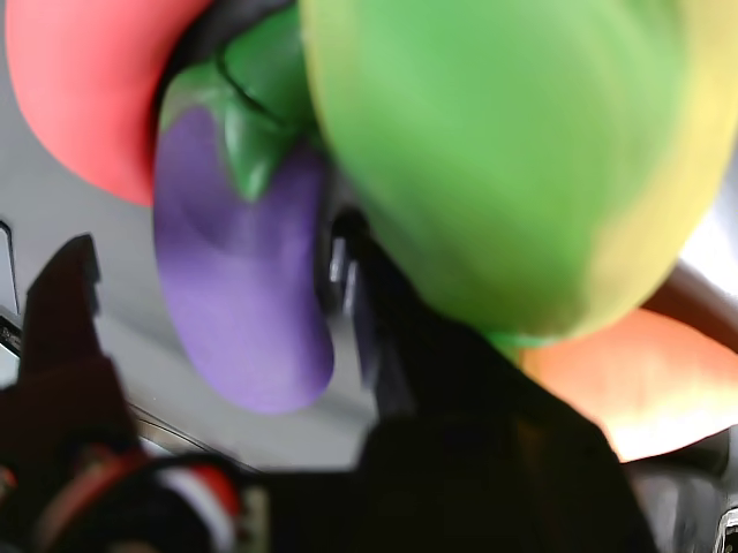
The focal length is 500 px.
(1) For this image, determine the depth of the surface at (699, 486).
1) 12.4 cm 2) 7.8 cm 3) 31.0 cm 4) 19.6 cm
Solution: 4
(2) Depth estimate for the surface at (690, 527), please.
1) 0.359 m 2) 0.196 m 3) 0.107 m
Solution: 2
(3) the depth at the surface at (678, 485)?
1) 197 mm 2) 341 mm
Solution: 1
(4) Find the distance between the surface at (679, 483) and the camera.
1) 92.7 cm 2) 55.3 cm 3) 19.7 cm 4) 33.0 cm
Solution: 3
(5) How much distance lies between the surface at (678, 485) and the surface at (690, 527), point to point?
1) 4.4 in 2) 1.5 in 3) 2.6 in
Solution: 2
